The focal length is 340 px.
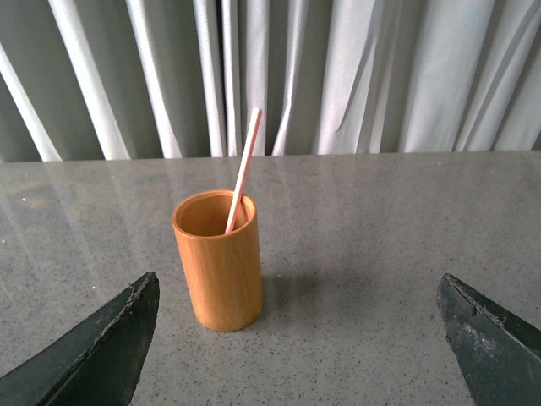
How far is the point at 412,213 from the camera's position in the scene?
53.2cm

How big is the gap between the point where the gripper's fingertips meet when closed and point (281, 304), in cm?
30.2

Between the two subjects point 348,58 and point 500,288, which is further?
point 348,58

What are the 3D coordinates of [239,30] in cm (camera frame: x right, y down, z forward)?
(-5.4, -30.6, 58.3)

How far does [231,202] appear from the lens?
1.162 ft

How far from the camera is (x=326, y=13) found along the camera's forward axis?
58.5 cm

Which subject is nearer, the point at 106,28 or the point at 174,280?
the point at 174,280

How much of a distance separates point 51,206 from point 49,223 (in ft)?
0.17

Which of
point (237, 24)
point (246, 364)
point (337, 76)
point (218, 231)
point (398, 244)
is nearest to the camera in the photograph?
point (246, 364)

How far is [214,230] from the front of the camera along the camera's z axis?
37.1 centimetres

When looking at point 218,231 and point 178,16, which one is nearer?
point 218,231

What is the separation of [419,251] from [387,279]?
0.254ft

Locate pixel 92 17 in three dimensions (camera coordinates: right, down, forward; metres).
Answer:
(-0.307, -0.327, 0.575)

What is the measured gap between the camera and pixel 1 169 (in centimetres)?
69.3

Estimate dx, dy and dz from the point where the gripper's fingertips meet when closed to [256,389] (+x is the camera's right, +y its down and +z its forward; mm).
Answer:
(-21, 146, 208)

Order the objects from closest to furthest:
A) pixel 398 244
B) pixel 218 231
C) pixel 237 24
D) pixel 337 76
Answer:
pixel 218 231
pixel 398 244
pixel 237 24
pixel 337 76

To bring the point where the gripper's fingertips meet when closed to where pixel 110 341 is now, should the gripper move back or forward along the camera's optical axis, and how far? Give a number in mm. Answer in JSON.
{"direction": "back", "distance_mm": 28}

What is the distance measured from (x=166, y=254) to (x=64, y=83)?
458mm

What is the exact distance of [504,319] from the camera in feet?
0.26

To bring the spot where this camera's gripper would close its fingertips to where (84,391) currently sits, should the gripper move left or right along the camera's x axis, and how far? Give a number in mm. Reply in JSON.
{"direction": "left", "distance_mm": 44}

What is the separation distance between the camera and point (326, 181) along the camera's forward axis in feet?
2.04

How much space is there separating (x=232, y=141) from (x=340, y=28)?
0.29 meters

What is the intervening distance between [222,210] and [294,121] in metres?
0.38

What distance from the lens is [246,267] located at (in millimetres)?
323

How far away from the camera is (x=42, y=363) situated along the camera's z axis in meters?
0.06

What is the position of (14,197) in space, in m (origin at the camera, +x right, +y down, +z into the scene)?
(-0.461, -0.016, 0.601)

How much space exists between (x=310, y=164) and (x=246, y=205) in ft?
1.21
